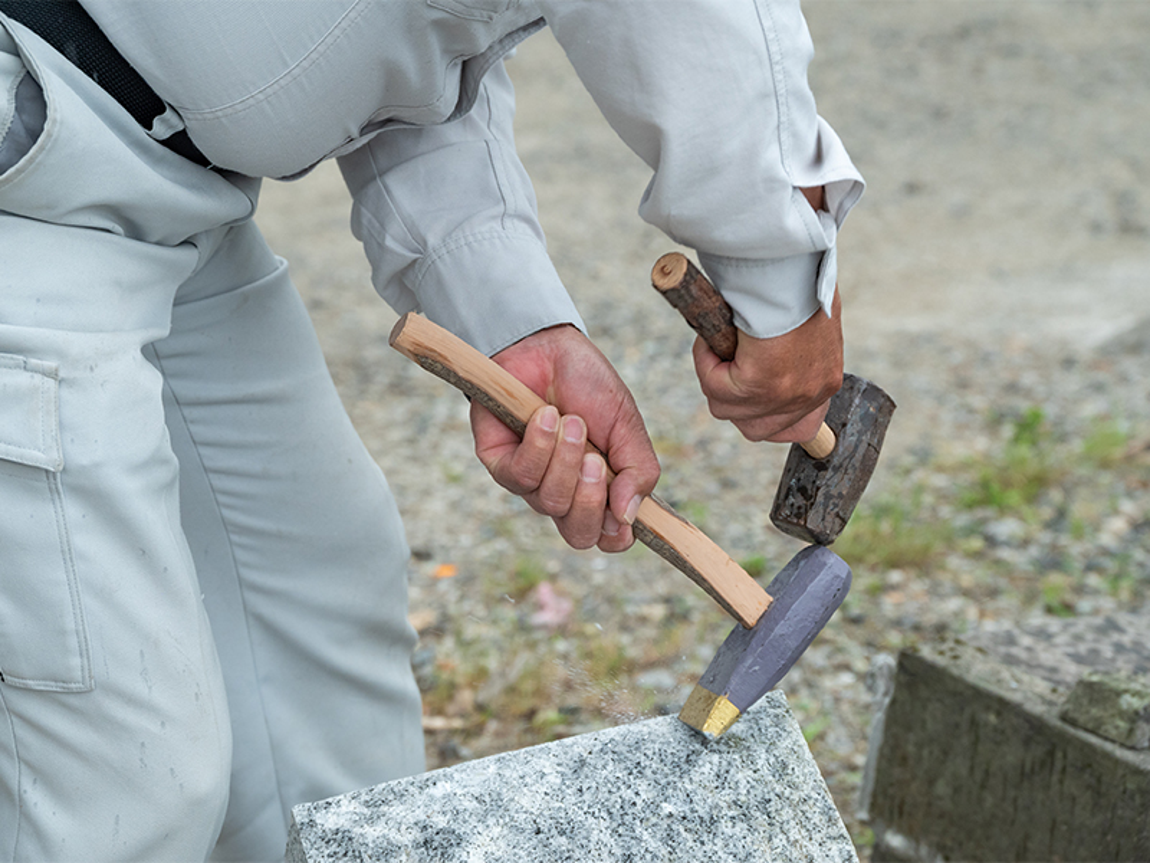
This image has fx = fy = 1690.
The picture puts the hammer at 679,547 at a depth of 95.9 centimetres.
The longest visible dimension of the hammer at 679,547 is 29.4 centimetres.
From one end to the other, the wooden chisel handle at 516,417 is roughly 25.7 centimetres.
